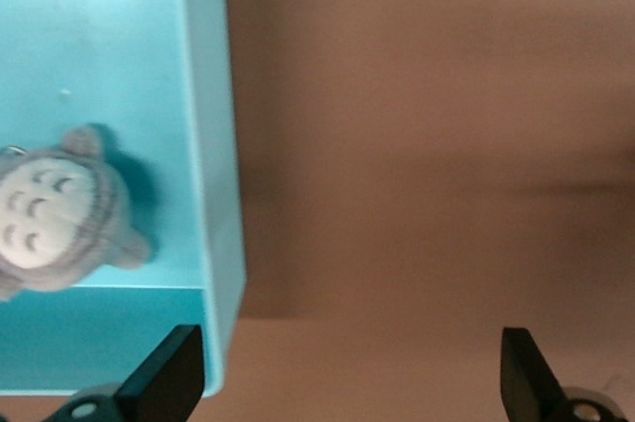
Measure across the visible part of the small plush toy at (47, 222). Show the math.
Real size ~ 8.7 cm
Edge pixels: (27, 153), (66, 287)
Apparent size = sqrt((66 - 27)**2 + (287 - 153)**2) = 140 px
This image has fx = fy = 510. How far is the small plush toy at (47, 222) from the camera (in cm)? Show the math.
Distance = focal length * real size / apparent size = 510 * 8.7 / 140 = 31.7 cm
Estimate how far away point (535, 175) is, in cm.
36.5
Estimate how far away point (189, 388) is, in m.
0.143
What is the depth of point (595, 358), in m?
0.423
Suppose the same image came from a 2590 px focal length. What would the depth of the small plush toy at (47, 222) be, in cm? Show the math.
Distance = focal length * real size / apparent size = 2590 * 8.7 / 140 = 160.9 cm
